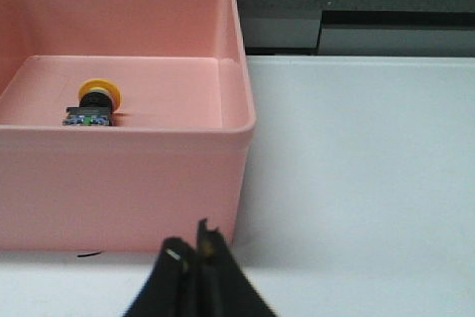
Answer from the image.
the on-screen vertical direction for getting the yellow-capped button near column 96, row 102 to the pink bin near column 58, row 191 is down
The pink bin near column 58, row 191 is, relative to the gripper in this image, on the left.
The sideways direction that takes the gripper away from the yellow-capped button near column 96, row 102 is right.
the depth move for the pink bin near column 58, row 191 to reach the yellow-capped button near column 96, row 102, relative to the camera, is farther
